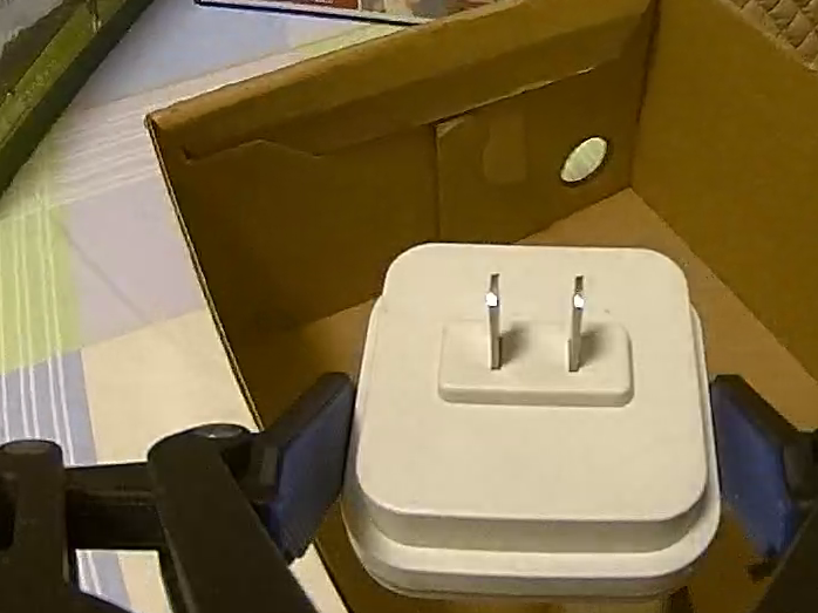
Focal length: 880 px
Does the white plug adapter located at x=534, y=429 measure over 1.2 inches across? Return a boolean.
true
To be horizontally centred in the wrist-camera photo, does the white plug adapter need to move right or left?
left
